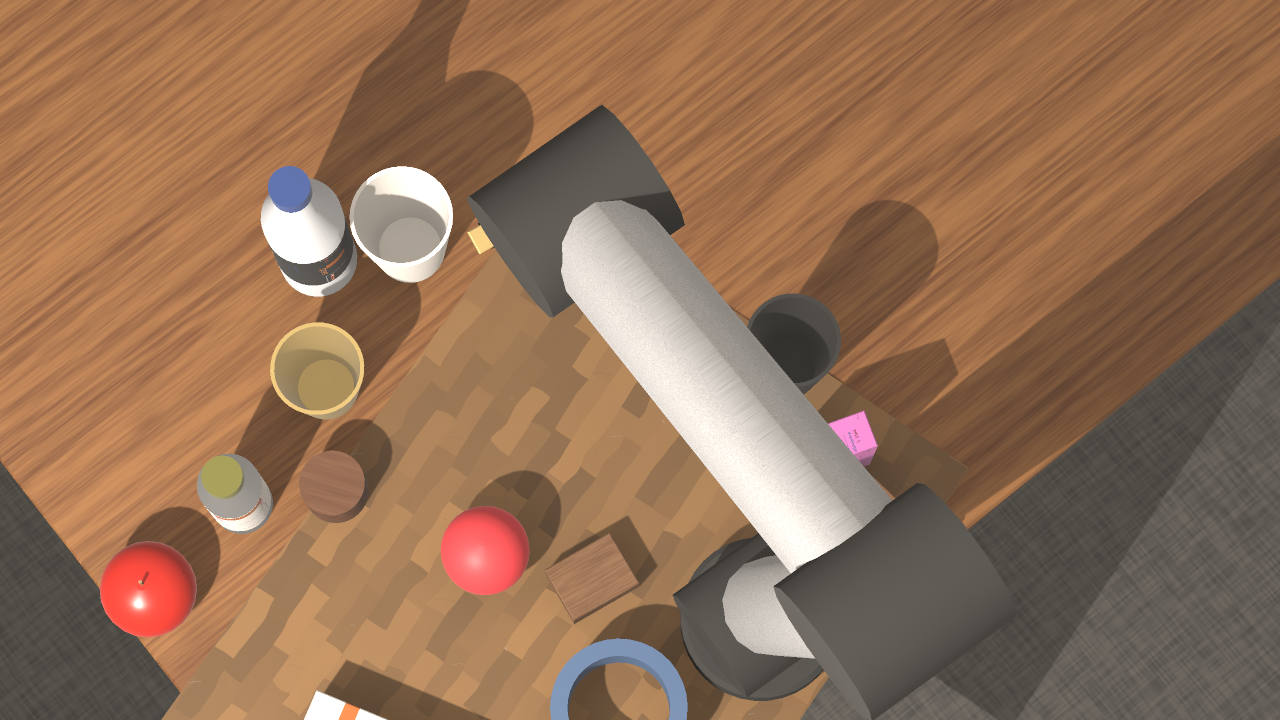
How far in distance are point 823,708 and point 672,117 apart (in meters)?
0.843

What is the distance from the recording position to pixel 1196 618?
331.6 centimetres

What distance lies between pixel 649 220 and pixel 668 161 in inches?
23.46

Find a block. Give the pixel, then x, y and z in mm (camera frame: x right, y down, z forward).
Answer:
(592, 578), at (-36, 164, 2562)

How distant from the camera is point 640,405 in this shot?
2.612 metres

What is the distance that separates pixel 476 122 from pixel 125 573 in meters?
0.446

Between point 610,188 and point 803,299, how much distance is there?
0.485 meters

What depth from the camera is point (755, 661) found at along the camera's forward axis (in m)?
2.444

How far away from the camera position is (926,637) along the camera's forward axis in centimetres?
185.5

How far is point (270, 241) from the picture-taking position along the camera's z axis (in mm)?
2494

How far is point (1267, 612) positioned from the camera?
130.61 inches

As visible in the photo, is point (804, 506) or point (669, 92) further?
point (669, 92)

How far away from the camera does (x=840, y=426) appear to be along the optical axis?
252.0 cm

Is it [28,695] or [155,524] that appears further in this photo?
[28,695]

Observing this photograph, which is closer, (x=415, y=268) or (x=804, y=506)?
(x=804, y=506)

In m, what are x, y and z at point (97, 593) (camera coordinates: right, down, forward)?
(-0.528, 0.227, 3.318)

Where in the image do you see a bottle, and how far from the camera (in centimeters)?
[308, 233], 247.0 centimeters

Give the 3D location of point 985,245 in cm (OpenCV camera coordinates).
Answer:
(26.7, -8.9, 263.9)

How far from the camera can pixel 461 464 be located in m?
2.603
